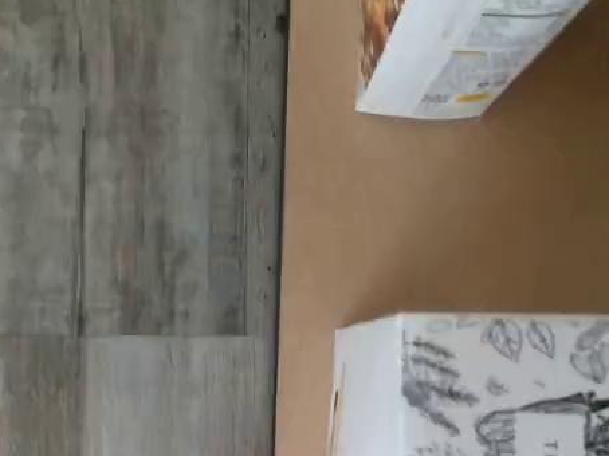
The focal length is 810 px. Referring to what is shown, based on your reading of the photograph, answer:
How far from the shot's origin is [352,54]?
376mm

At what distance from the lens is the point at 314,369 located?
1.158 feet

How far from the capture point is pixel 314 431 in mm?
349

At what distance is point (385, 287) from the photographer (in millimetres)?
360

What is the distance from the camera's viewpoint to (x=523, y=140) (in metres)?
0.374

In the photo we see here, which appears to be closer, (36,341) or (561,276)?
(561,276)

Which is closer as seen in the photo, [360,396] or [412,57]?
[360,396]

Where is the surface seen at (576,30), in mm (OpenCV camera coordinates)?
(127, -92, 382)

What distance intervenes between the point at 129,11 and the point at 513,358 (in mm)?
344

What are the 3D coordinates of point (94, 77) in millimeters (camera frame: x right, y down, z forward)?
(-113, -81, 445)

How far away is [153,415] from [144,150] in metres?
0.140

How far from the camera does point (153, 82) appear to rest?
1.463ft

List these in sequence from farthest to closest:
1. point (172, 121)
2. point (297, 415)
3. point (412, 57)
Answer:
point (172, 121), point (297, 415), point (412, 57)

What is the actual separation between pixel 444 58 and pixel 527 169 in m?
0.102

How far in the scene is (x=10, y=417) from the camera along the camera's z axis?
1.359 ft

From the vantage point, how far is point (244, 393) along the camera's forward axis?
1.388ft

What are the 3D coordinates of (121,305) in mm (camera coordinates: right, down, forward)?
(-96, 41, 426)

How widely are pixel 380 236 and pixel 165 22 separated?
0.600ft

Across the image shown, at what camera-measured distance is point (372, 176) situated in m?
0.368

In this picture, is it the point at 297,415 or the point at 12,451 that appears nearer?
the point at 297,415

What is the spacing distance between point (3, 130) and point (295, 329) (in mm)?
200

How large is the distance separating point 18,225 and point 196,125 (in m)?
0.108

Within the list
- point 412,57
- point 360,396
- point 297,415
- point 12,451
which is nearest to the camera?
point 360,396
